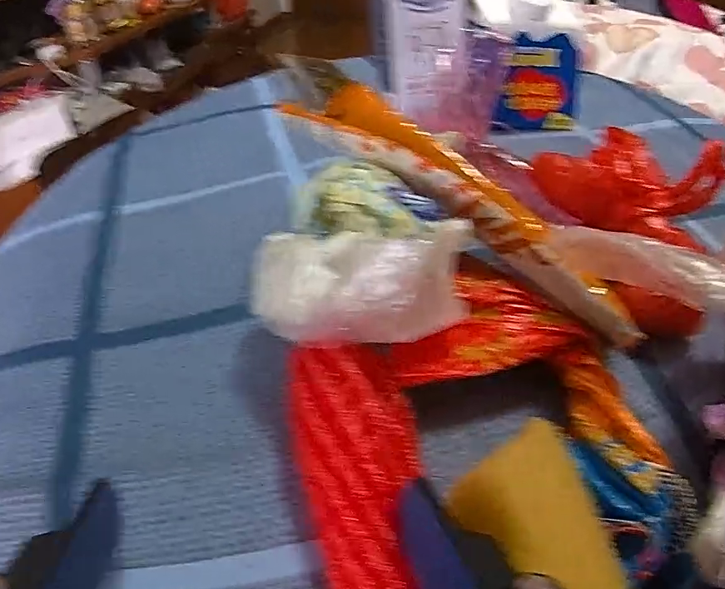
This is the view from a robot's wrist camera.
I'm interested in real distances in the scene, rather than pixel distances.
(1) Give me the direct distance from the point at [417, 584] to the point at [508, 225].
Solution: Around 11.2 cm.
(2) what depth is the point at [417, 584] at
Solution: Around 9.5 cm.
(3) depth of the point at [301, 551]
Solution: Around 12.7 cm.
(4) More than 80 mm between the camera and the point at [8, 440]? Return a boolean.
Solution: True
